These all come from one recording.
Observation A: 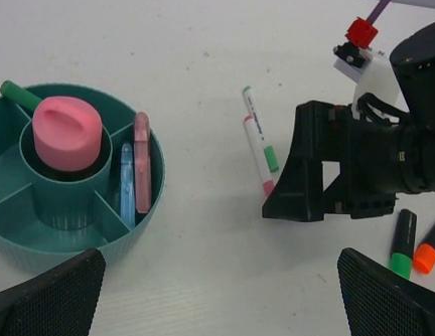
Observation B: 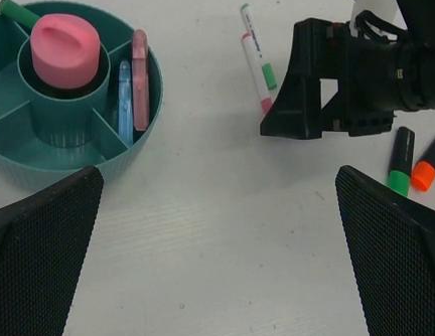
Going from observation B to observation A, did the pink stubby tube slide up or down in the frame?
down
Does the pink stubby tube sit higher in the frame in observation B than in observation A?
yes
